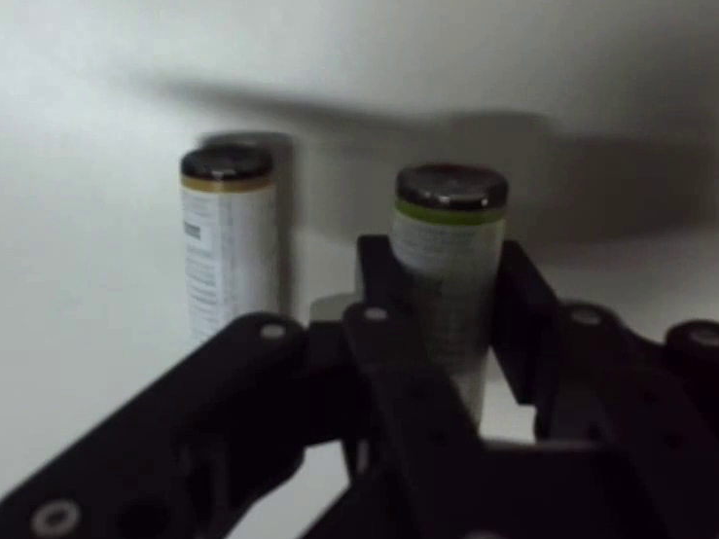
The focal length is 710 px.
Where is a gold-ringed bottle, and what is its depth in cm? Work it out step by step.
Pixel: (232, 256)
Edge pixels: (185, 244), (279, 237)
Span in pixels = sqrt((279 - 185)^2 + (244 - 237)^2) = 94 px
Physical span: about 2.4 cm
Depth = focal length * physical span / span in pixels = 710 * 2.4 / 94 = 18.1 cm
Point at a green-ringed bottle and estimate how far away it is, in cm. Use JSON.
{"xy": [450, 226], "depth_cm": 15.1}
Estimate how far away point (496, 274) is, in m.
0.155
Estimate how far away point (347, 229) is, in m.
0.200
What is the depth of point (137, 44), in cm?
18.6
